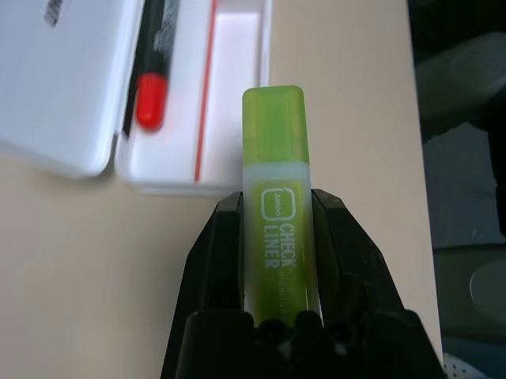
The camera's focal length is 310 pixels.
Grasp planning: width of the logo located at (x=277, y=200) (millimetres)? The logo located at (x=277, y=200): about 11mm.
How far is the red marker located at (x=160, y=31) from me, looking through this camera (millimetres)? Roughly 198mm.
